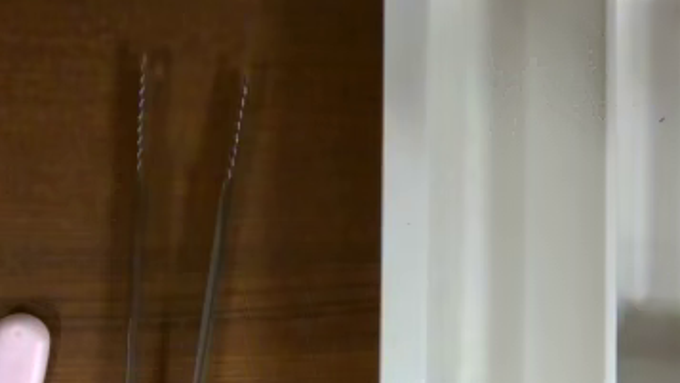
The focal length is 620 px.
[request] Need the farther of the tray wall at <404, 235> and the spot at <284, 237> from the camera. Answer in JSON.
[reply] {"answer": "spot at <284, 237>"}
